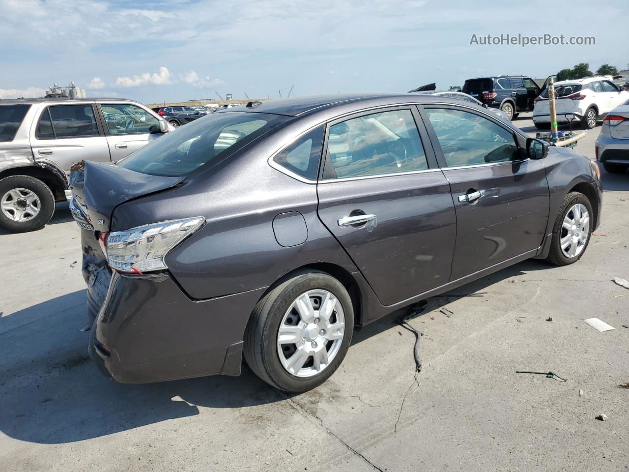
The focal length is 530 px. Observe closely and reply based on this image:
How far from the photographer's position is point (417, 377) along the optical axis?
3277 millimetres

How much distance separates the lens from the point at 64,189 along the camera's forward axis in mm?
7914

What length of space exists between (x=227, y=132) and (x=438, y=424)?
2.11 meters

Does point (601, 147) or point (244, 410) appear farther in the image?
point (601, 147)

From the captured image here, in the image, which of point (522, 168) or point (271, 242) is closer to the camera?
point (271, 242)

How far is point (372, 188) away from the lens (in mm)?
3283

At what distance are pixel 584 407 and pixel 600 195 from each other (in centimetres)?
280

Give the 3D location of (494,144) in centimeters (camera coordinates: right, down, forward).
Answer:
(141, -72, 415)

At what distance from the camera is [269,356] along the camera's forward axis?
289 cm

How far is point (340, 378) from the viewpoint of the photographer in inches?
131

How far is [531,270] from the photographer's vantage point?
4941 millimetres

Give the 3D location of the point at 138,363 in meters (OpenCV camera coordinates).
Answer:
(-0.89, 0.65, 2.67)

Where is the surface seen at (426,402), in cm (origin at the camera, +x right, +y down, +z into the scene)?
(64, 95, 301)

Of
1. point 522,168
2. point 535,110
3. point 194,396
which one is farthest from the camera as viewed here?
point 535,110

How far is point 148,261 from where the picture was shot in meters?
2.57

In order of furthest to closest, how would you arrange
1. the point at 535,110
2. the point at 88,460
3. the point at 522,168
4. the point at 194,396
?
the point at 535,110, the point at 522,168, the point at 194,396, the point at 88,460

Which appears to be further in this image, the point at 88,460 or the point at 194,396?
the point at 194,396

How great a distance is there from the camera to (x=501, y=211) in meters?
3.97

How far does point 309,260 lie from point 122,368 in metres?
1.12

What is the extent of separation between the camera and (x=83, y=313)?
4461 mm

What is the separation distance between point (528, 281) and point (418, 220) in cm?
182

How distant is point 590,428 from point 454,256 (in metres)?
1.39

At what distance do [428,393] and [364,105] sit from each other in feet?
6.05
